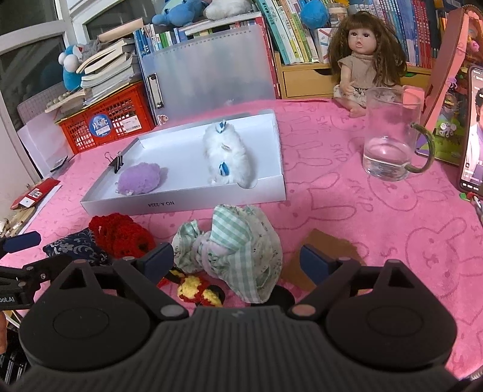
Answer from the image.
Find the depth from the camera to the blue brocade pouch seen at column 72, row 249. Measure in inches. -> ~8 inches
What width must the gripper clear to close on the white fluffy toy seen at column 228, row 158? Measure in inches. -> ~2 inches
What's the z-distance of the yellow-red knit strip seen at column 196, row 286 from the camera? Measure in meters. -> ~0.16 meters
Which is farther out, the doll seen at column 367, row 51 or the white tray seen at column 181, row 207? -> the doll
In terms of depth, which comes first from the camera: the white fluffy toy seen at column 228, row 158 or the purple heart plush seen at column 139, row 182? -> the white fluffy toy
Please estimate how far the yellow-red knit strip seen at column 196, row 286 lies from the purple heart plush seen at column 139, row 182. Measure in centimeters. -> ~20 centimeters
